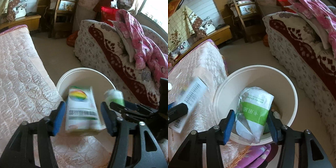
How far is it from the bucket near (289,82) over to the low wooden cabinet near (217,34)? 1.393 m
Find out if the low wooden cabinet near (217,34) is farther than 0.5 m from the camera yes
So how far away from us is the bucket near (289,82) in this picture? 0.226 m
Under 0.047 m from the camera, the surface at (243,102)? no
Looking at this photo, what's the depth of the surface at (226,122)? 0.081 m
